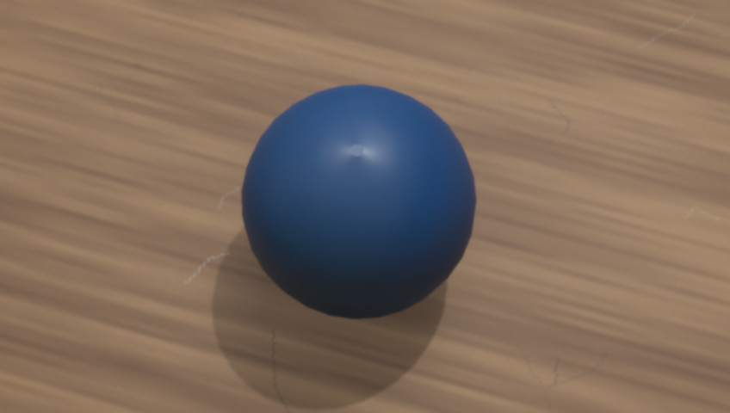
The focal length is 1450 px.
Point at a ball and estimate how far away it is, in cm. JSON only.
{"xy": [358, 201], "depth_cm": 32.4}
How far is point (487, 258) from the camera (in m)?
0.376
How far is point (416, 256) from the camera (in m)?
0.330
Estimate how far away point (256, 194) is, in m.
0.336
